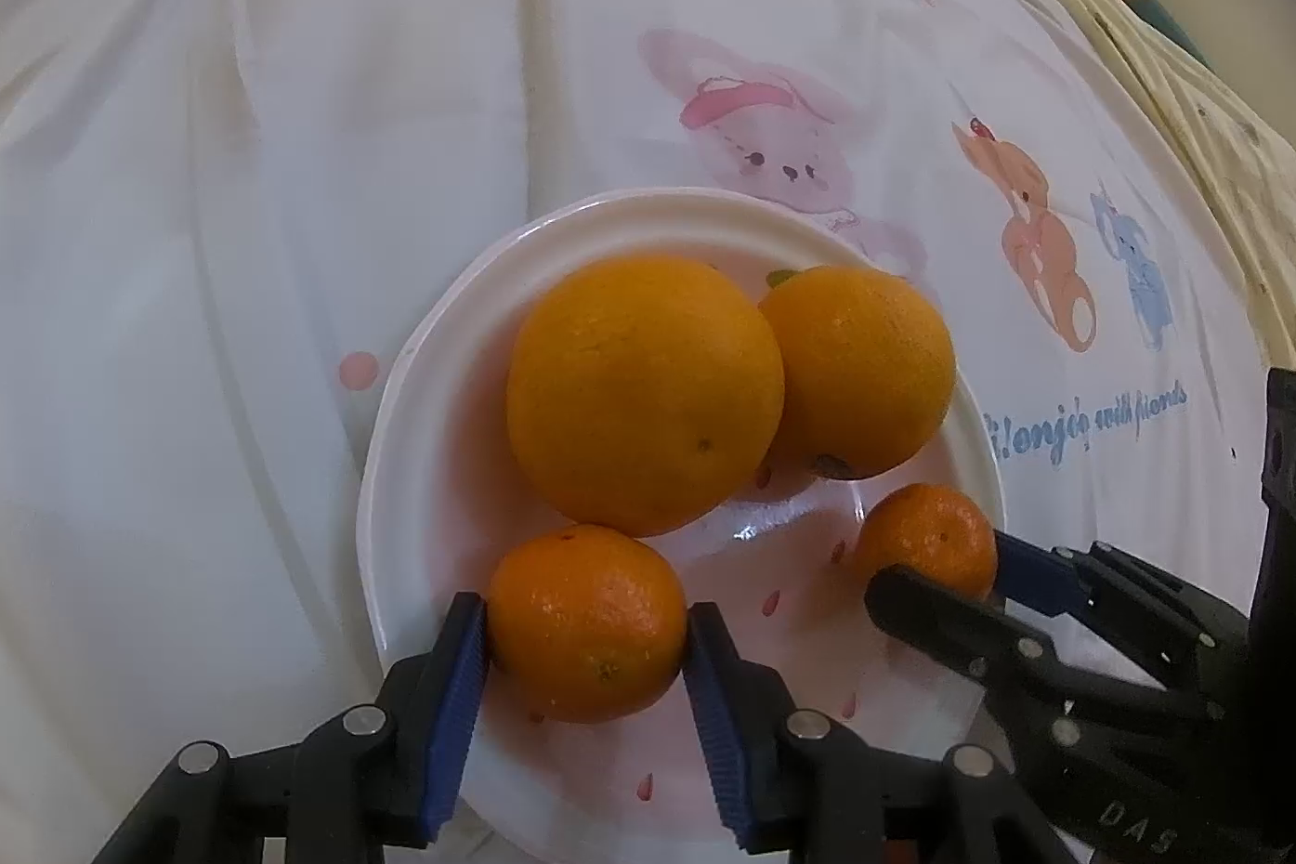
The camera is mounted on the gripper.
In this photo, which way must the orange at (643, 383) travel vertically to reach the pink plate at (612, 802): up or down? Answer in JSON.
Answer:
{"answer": "down"}
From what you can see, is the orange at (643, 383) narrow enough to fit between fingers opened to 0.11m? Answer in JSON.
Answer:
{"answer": true}
